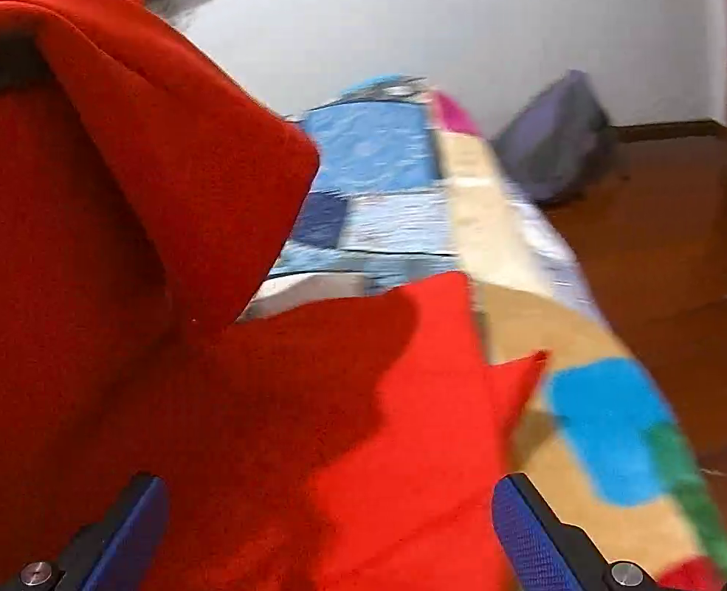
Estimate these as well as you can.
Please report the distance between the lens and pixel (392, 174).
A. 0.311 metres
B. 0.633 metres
B. 0.633 metres
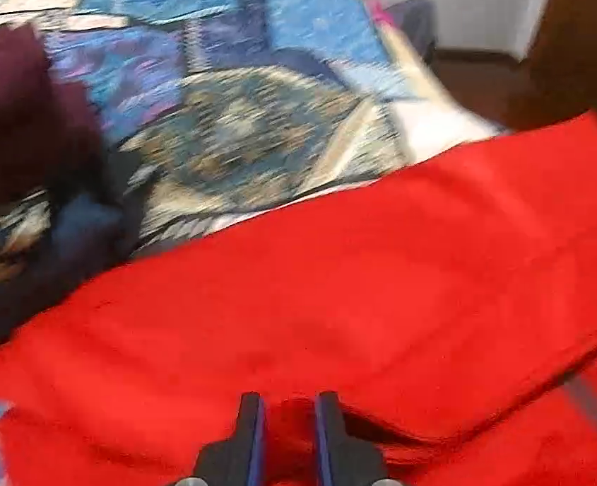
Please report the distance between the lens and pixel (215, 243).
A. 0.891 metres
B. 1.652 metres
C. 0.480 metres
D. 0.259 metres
D. 0.259 metres
